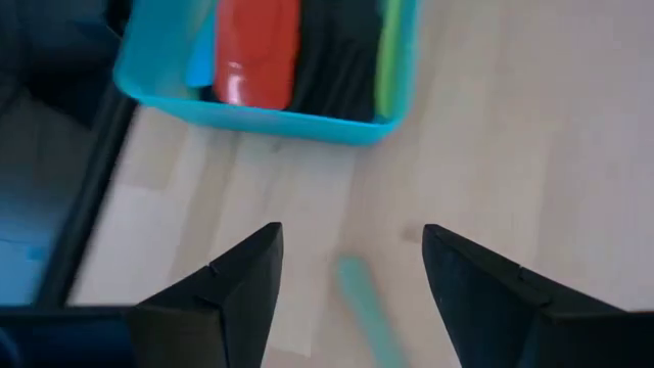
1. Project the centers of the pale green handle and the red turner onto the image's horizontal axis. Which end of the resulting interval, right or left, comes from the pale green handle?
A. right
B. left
A. right
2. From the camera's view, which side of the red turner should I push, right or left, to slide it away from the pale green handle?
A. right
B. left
A. right
